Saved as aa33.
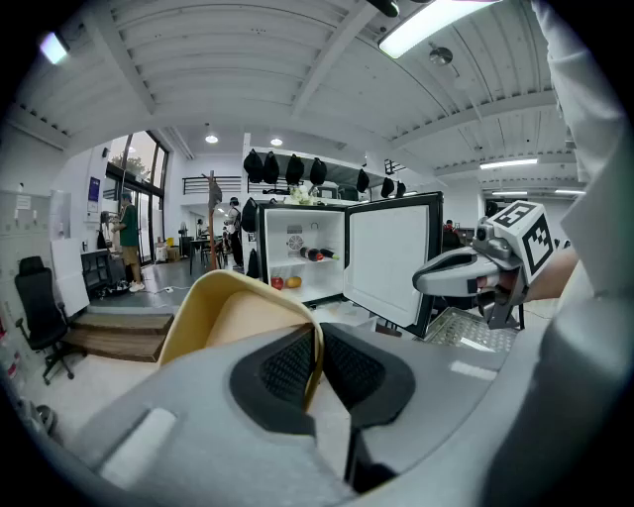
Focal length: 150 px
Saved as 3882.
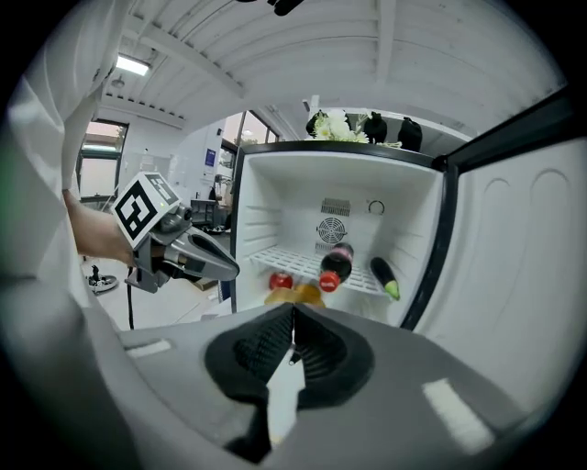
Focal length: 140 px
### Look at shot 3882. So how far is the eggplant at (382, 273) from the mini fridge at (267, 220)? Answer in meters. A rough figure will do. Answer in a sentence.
Taking depth into account, the eggplant at (382, 273) and the mini fridge at (267, 220) are 0.34m apart.

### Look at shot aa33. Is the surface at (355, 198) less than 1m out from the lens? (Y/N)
N

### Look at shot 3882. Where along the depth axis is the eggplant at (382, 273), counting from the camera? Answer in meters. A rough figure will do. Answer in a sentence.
From the look of it, the eggplant at (382, 273) is 0.29m from the camera.

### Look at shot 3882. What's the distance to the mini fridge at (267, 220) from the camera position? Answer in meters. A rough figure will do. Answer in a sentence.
The camera is separated from the mini fridge at (267, 220) by 0.40m.

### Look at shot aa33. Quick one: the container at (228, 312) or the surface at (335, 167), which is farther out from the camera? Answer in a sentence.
From the camera's viewpoint, the farther of the surface at (335, 167) and the container at (228, 312) is the surface at (335, 167).

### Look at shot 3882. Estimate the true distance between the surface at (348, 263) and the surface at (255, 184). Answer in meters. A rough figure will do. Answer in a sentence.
The Euclidean distance from the surface at (348, 263) to the surface at (255, 184) measures 0.27m.

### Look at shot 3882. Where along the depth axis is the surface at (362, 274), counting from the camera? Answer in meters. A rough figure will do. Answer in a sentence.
The image puts the surface at (362, 274) at a depth of 0.33m.

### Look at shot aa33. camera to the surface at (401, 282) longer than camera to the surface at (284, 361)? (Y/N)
Y

